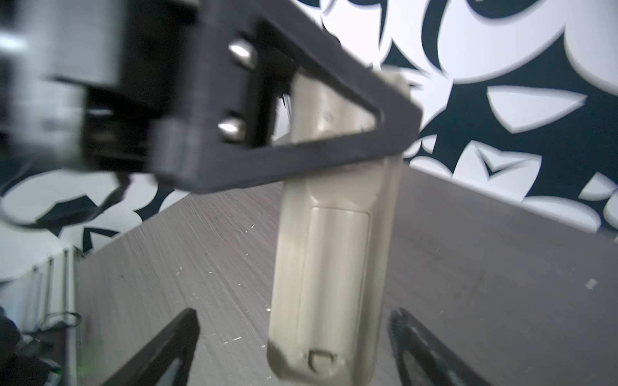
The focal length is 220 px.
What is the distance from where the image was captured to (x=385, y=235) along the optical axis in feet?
0.298

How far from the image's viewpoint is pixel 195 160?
67mm

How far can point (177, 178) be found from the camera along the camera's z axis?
69 millimetres

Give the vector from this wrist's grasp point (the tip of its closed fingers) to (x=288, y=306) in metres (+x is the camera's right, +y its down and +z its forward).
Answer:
(-0.002, -0.005, 0.000)

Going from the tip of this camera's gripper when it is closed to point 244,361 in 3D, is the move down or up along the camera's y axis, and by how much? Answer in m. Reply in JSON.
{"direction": "down", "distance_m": 0.166}

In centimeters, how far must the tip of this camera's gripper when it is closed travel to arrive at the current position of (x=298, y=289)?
1.3

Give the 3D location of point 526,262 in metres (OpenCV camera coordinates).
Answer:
(0.355, 0.097, 0.330)

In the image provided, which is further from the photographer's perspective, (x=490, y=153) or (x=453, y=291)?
(x=490, y=153)

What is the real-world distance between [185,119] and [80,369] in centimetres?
48.0

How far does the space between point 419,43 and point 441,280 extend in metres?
0.417

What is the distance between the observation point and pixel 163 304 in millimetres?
384

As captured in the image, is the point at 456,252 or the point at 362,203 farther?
the point at 456,252

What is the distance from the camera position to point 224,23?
6.3cm

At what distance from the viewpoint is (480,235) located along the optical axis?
37.3 centimetres

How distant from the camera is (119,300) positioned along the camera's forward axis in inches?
16.02

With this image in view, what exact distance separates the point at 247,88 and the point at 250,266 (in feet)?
1.247

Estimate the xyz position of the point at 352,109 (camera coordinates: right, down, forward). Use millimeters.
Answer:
(22, -31, 83)

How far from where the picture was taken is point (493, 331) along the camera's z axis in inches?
10.94

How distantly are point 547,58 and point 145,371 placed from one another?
0.549 metres

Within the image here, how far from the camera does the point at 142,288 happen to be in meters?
0.416

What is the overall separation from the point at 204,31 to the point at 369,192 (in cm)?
7.5

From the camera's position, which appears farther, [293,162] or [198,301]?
[198,301]

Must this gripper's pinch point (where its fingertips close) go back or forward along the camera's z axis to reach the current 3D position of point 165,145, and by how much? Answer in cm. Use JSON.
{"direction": "back", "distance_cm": 2.7}

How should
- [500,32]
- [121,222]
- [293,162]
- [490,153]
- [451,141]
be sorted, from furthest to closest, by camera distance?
[121,222], [451,141], [490,153], [500,32], [293,162]

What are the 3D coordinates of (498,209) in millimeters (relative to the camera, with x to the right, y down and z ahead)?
(384, 25, 405)

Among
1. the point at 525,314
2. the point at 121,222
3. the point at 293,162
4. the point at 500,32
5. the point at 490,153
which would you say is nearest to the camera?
the point at 293,162

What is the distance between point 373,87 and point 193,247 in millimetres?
483
